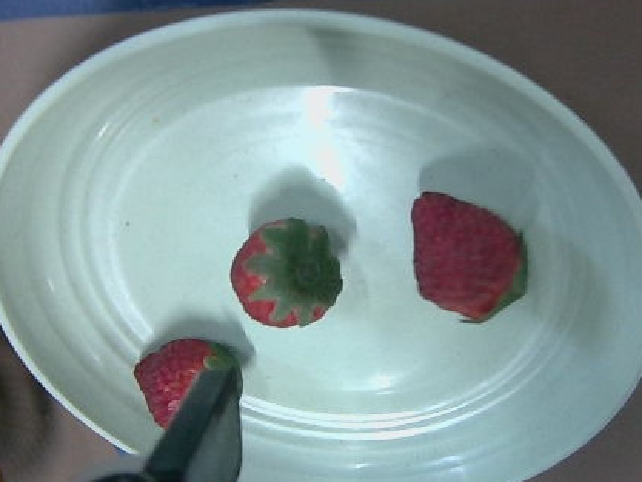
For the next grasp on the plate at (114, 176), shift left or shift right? left
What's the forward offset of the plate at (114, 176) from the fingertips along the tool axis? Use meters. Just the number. 0.051
